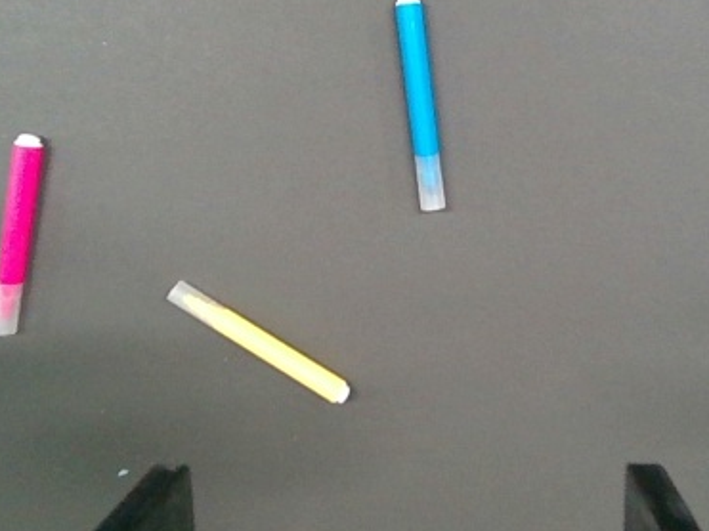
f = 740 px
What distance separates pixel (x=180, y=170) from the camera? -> Approximately 487 millimeters
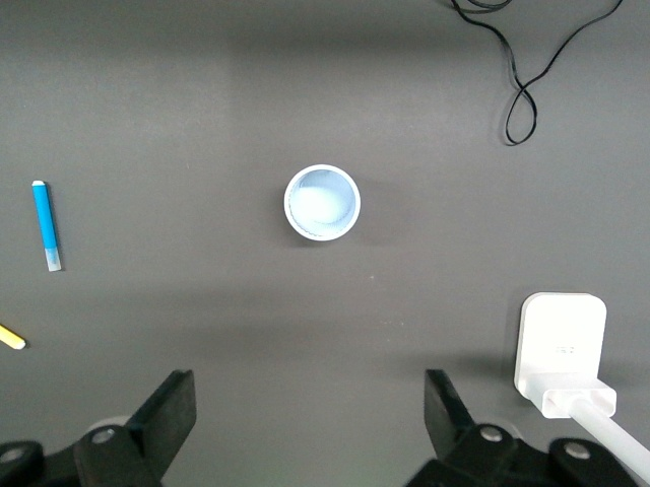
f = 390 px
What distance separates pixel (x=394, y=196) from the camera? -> Approximately 562 millimeters
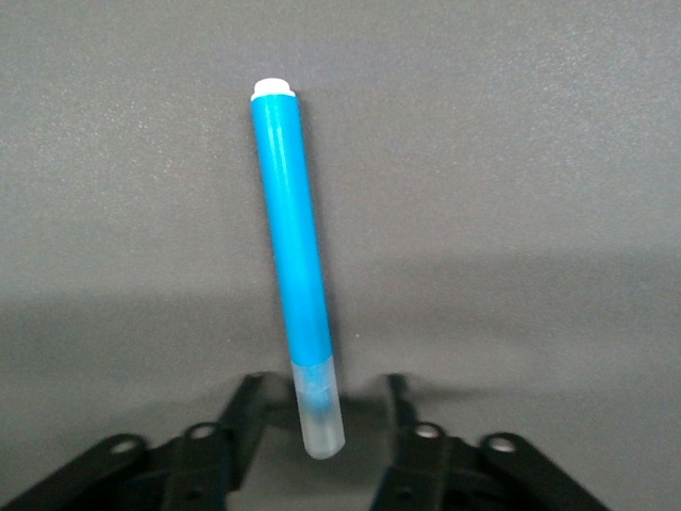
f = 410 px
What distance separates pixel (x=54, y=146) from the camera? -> Approximately 147 millimeters
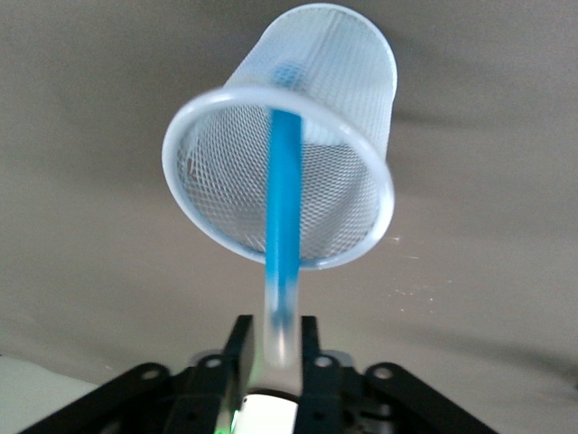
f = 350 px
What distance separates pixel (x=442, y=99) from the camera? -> Approximately 191 millimeters
